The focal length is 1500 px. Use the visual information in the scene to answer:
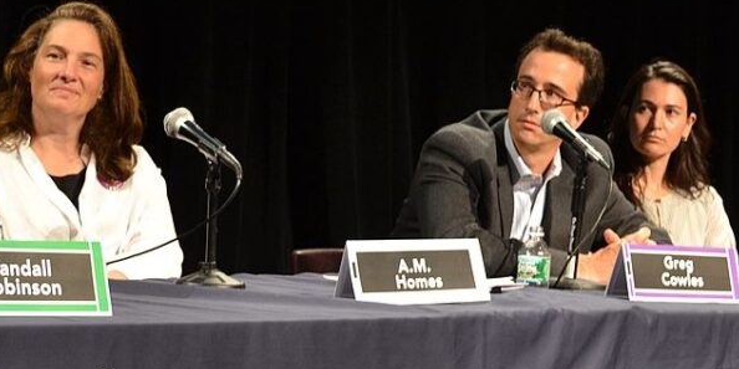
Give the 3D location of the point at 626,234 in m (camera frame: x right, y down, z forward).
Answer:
(0.55, 0.11, 3.28)

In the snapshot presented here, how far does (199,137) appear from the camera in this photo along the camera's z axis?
232 cm

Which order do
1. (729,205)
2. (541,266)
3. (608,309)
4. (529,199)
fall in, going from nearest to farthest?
(608,309), (541,266), (529,199), (729,205)

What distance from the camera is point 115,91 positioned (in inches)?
119

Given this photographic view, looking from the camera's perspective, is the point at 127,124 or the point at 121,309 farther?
the point at 127,124

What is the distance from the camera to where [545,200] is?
3187 millimetres

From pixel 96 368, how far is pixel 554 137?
167cm

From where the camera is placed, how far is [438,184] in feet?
10.0

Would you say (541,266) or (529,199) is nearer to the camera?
(541,266)

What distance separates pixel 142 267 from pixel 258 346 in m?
1.12

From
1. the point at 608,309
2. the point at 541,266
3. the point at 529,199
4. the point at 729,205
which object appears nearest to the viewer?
the point at 608,309

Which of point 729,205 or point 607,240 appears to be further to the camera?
point 729,205

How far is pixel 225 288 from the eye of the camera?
2.25 metres

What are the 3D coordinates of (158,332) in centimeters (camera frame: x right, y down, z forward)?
(-24, 17, 168)

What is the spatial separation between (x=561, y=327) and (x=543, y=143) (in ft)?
3.72

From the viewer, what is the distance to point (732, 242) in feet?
12.2

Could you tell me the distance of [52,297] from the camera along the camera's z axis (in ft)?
5.57

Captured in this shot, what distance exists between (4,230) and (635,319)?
129 centimetres

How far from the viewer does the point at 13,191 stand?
2.85 meters

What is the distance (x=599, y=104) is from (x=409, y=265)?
323 centimetres

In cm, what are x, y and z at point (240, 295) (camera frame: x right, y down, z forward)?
(-19, 16, 215)

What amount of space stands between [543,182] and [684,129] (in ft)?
2.28

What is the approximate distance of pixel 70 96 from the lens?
2930 millimetres
